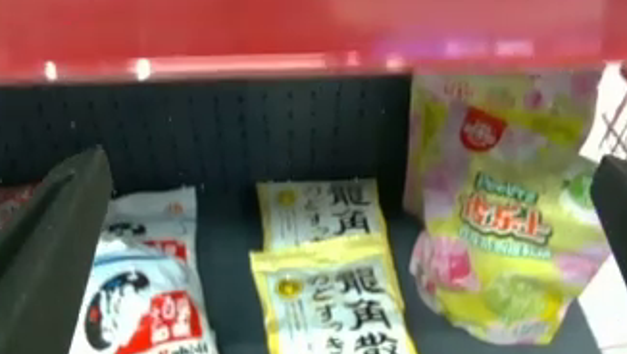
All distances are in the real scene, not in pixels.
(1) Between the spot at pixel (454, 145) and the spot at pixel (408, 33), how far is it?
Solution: Looks like 30 cm.
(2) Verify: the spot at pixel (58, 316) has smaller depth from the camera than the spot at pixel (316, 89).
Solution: Yes.
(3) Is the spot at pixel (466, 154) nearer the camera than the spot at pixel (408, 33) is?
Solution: No.
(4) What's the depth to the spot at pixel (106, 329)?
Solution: Its depth is about 50 cm.
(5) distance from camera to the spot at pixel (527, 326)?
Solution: It's 54 cm away.
